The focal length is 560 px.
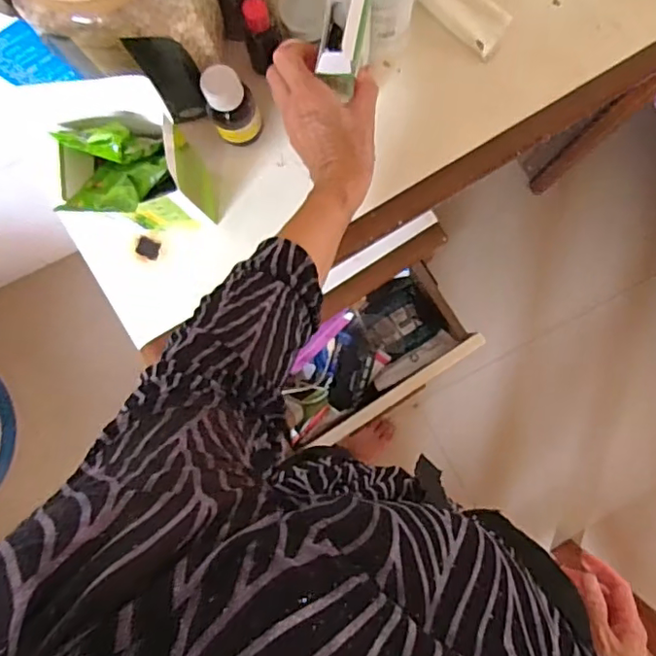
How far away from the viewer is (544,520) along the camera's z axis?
127.6 centimetres

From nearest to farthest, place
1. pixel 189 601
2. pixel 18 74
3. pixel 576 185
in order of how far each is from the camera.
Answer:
1. pixel 189 601
2. pixel 18 74
3. pixel 576 185

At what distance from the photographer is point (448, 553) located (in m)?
0.254

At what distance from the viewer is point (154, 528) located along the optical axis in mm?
195

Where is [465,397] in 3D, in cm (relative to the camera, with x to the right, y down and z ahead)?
(33.7, 16.2, 131.3)

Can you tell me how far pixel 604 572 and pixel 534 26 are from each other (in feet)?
1.937

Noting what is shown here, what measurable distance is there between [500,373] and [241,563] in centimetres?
120.9

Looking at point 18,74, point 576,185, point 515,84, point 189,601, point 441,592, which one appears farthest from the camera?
point 576,185

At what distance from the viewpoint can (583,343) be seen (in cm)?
129.6

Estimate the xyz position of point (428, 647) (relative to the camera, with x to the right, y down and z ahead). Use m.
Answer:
(0.037, 0.113, 0.200)

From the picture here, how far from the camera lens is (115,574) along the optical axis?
16.8cm

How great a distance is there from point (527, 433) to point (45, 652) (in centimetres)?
129.1

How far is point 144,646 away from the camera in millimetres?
154

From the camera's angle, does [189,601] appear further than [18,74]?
No

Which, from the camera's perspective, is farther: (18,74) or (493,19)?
(493,19)

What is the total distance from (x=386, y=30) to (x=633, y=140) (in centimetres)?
88.0

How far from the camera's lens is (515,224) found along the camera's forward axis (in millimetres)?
1281

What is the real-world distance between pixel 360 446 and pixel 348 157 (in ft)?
3.029

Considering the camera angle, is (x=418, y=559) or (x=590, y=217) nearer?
(x=418, y=559)

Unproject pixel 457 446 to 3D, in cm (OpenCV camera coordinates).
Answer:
(31.6, 27.8, 130.7)

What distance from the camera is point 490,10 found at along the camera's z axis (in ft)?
1.955

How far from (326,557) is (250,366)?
0.662ft

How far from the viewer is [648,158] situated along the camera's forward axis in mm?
1180
